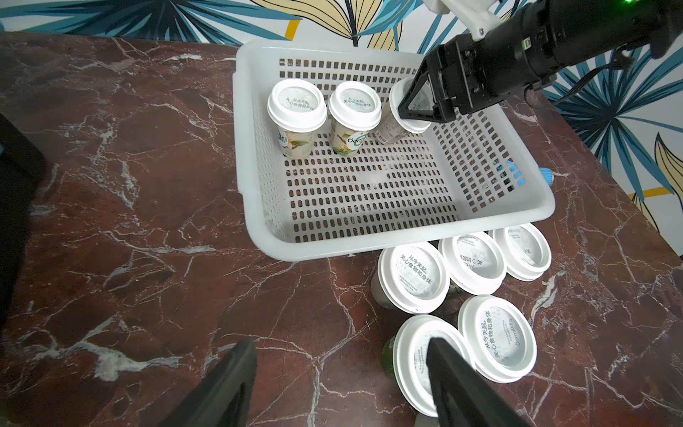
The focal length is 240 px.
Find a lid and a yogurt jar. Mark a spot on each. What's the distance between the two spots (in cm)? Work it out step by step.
Lid: at (354, 100), depth ≈ 32.5 cm
Yogurt jar: at (297, 109), depth ≈ 30.1 cm
Gap in the image plane ≈ 7.6 cm
Depth gap = 32.5 − 30.1 = 2.4 cm
Straight-line distance = √(gap in the image plane² + depth gap²) = √(7.6² + 2.4²) = 8.0 cm
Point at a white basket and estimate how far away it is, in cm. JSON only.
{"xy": [456, 181], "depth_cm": 39.0}
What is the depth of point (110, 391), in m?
0.206
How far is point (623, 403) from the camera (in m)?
0.303
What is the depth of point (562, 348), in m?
0.319
